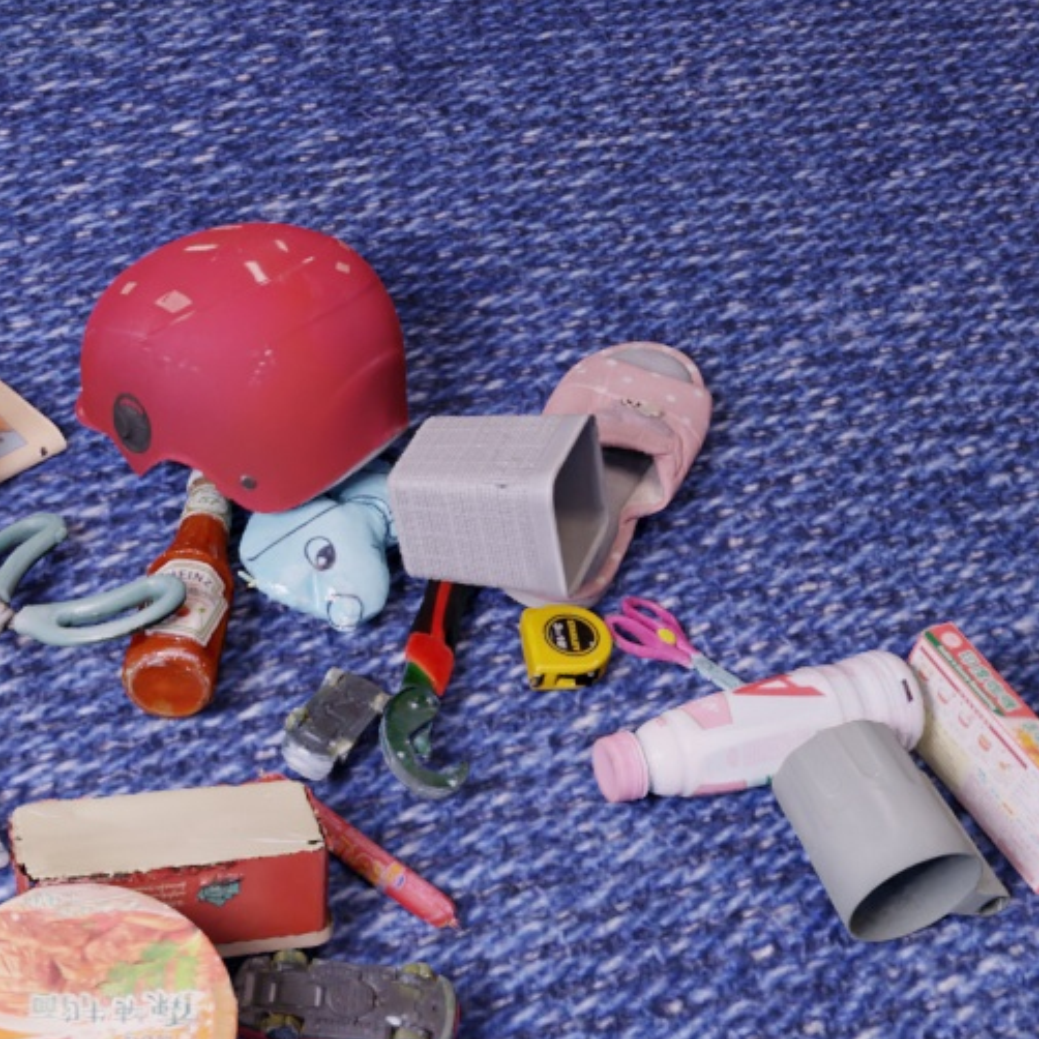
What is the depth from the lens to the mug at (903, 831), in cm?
110.8
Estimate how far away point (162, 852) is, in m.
0.986
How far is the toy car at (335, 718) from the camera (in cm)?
114.1
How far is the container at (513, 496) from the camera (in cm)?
119.0
